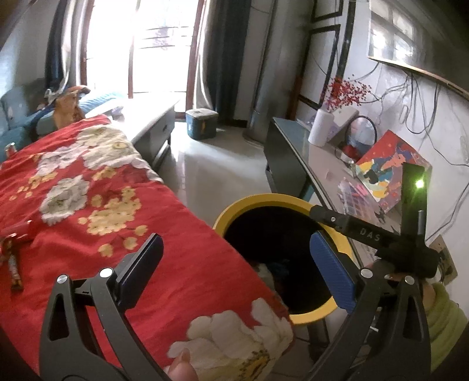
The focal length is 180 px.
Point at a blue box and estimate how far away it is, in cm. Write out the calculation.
Position in the image: (202, 123)
Edge pixels: (186, 124), (217, 124)
Size in the image = 217 - 186 = 31 px
True size ≈ 29.6 cm
Depth = focal length · true size / size in the image = 180 · 29.6 / 31 = 171.9 cm
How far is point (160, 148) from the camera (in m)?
1.143
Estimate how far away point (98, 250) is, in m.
0.154
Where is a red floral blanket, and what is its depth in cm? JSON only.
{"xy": [103, 205], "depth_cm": 21.0}
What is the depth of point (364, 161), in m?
0.678
